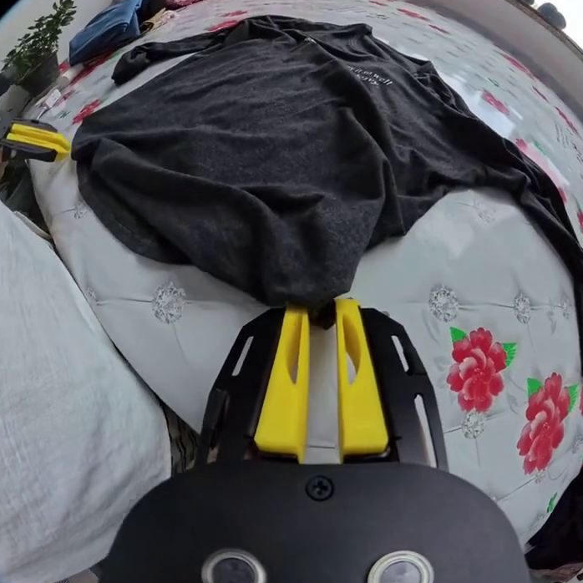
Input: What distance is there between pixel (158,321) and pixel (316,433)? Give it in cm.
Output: roughly 14.4 cm
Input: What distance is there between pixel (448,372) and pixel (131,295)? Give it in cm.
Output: roughly 26.7 cm
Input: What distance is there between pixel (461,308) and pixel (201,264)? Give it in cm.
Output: roughly 21.2 cm
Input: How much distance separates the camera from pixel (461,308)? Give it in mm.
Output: roughly 166 mm
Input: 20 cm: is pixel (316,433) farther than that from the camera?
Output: no
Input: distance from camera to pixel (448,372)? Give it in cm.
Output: roughly 15.4 cm
